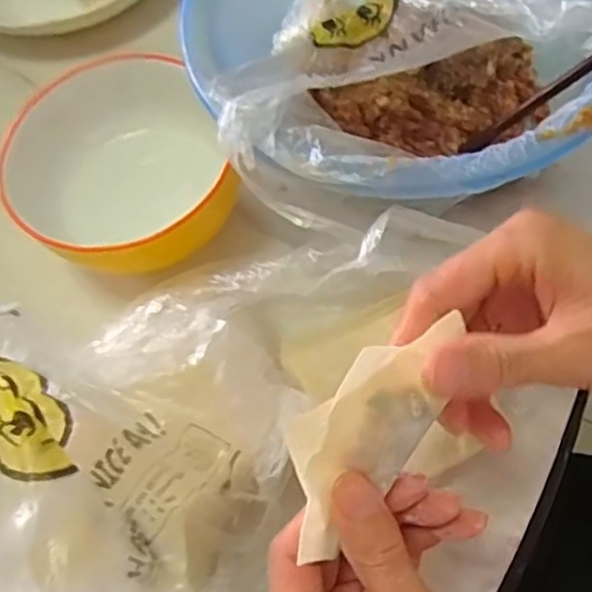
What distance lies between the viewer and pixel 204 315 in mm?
311

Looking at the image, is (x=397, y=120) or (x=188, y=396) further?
(x=397, y=120)

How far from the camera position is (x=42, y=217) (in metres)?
0.411

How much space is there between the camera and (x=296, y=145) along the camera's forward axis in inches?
13.38

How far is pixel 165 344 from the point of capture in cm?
30.7

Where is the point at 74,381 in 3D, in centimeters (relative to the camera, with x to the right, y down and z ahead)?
(-8.3, 3.3, 28.0)

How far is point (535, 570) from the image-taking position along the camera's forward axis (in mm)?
487

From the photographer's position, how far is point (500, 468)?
328 mm

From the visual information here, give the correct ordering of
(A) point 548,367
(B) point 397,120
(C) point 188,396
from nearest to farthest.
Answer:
1. (A) point 548,367
2. (C) point 188,396
3. (B) point 397,120

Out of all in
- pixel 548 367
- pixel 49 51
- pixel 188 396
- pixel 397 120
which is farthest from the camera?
pixel 49 51

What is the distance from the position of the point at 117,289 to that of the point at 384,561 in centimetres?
24.3

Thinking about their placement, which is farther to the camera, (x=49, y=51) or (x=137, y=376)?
(x=49, y=51)

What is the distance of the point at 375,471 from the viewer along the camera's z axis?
239 mm

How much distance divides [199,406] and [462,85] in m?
0.249

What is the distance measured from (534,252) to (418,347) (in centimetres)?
5.3

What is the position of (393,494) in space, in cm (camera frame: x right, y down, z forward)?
(3.5, 7.1, 24.6)

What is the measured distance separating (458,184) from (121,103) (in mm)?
205

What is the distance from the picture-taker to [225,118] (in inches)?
13.90

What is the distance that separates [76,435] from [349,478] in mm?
112

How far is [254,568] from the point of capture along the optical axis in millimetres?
296

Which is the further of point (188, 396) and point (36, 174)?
point (36, 174)

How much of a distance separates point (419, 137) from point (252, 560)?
24.9 cm

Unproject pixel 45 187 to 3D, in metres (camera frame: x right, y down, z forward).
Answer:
(-0.135, -0.058, 0.412)
